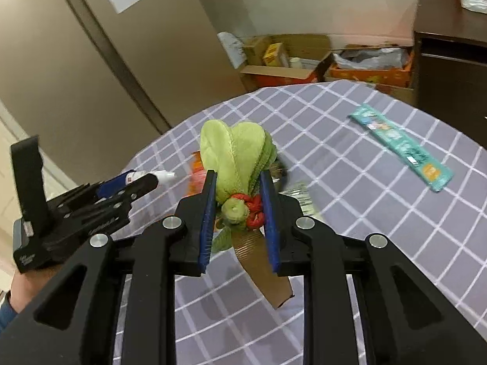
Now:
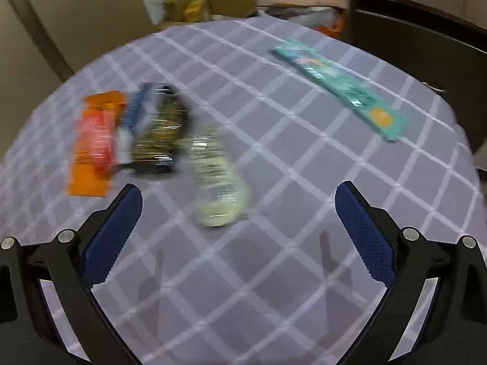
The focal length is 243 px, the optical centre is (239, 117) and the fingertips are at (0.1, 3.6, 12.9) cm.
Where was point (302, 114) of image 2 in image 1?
[371, 171]
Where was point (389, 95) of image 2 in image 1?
[440, 152]
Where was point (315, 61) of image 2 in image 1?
[383, 126]
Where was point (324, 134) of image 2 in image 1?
[387, 188]
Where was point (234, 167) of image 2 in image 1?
[321, 213]
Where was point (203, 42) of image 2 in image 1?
[294, 106]
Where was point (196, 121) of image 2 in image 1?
[291, 177]
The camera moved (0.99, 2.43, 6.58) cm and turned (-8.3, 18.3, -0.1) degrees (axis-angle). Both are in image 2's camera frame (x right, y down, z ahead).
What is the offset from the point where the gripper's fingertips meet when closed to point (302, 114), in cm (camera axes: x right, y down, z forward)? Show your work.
Match in image 1: (371, 171)
Lens distortion: too large to triangulate
Depth by eye ≈ 18.9 cm
Right of the camera = (x - centre x) · depth / focal length = (302 - 239) · 18.9 / 243 = 4.9 cm
Down from the camera = (y - centre y) · depth / focal length = (114 - 117) · 18.9 / 243 = -0.2 cm
From the fingertips = (right, down, depth) - fingertips = (4.9, -0.2, 18.9) - (0.1, 3.6, 12.9) = (4.8, -3.8, 6.0) cm
Between the fingers? no
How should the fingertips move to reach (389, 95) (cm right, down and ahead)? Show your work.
Match in image 1: (440, 152)
Lens distortion: too large to triangulate
Depth by eye ≈ 18.2 cm
Right of the camera ≈ 13.2 cm
Down from the camera ≈ -1.9 cm
From the fingertips = (right, down, depth) - fingertips = (13.2, -1.9, 18.2) - (0.1, 3.6, 12.9) = (13.1, -5.5, 5.3) cm
Between the fingers? no
